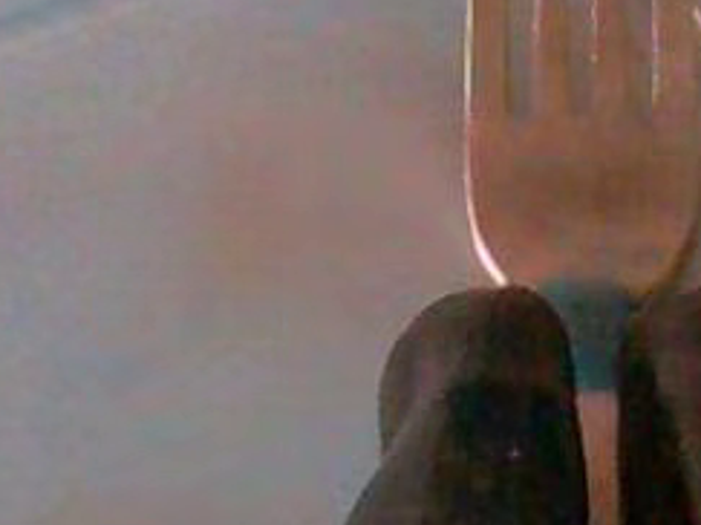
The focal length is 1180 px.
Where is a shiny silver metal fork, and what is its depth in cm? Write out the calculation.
Location: (587, 171)
Edges: (483, 262), (679, 262)
Apparent span = 679 - 483 = 196 px
True span ≈ 2.0 cm
Depth = focal length × true span / apparent span = 1180 × 2.0 / 196 = 12.0 cm
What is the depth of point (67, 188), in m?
0.122
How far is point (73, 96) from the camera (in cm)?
12.9
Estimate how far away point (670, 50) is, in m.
0.126
